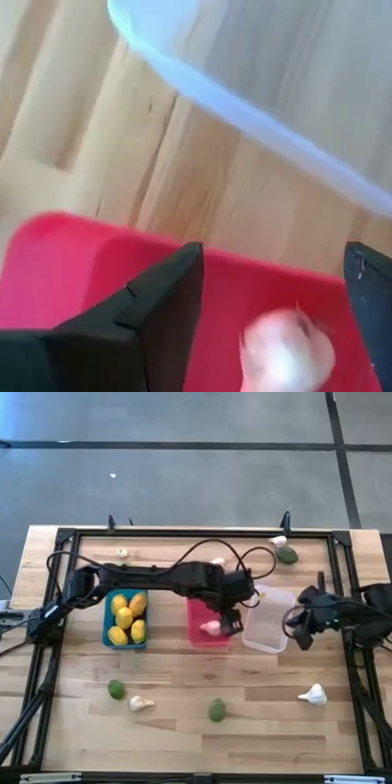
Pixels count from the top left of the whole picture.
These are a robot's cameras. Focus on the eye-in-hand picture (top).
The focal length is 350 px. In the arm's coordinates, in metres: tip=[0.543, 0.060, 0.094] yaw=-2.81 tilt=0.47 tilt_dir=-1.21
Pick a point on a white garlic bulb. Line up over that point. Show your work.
White garlic bulb: pixel (288, 351)
Going straight down, the gripper lands at: (266, 252)
Error right in the image: about 0.008 m
Error up in the image: about -0.045 m
Image right, in the arm's axes = (cos(yaw), sin(yaw)) = (cos(-2.81), sin(-2.81)) = (-0.946, -0.326)
Image up, in the arm's axes = (-sin(yaw), cos(yaw)) = (0.326, -0.946)
Move = error right * image right + error up * image up = 0.008 * (-0.946, -0.326) + (-0.045) * (0.326, -0.946) = (-0.022, 0.040) m
Target = tip + move = (0.543, 0.060) + (-0.022, 0.040) = (0.521, 0.100) m
Length of the move = sqrt((-0.022)^2 + 0.040^2) = 0.046 m
Lined up before the move (within 0.02 m)? 0.046 >= 0.02, so no
